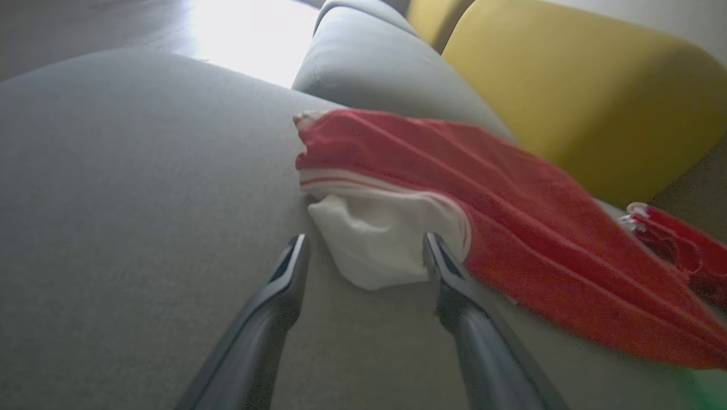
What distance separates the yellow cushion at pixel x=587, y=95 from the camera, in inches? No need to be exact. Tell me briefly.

Estimated at 25 inches.

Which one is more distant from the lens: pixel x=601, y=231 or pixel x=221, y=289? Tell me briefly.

Pixel x=601, y=231 is deeper.

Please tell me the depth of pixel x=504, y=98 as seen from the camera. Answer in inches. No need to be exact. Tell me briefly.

Looks like 36 inches.

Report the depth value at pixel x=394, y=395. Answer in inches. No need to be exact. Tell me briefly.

Depth: 6 inches.

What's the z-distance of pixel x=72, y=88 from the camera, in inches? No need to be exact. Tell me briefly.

Pixel x=72, y=88 sits about 9 inches away.

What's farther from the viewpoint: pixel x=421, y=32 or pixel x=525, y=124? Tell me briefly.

I'd go with pixel x=421, y=32.

